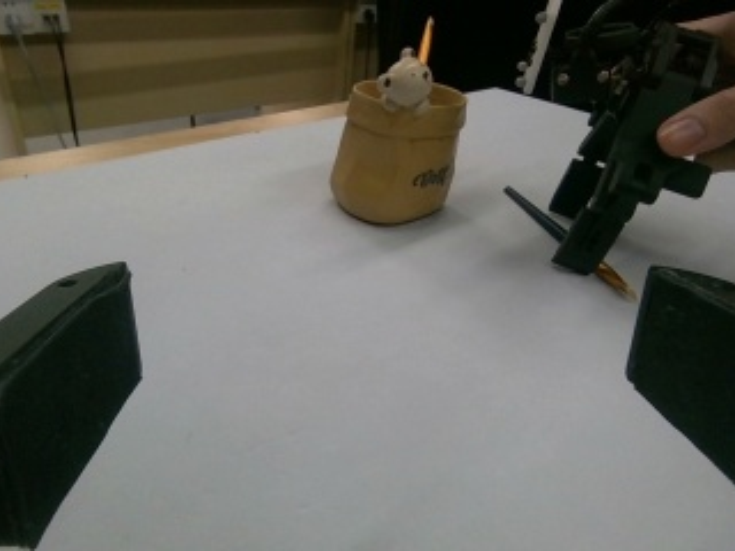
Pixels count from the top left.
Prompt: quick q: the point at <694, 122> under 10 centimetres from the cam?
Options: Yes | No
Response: No

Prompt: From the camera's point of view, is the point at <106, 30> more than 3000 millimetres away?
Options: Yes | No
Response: No

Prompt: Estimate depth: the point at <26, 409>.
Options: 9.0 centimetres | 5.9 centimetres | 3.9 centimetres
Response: 5.9 centimetres

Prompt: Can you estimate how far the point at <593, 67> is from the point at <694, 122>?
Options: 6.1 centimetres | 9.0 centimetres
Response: 6.1 centimetres

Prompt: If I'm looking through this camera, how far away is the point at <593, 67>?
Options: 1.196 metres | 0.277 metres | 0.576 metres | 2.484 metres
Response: 0.277 metres

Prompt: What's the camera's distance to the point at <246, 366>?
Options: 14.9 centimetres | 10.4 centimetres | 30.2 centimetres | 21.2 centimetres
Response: 21.2 centimetres

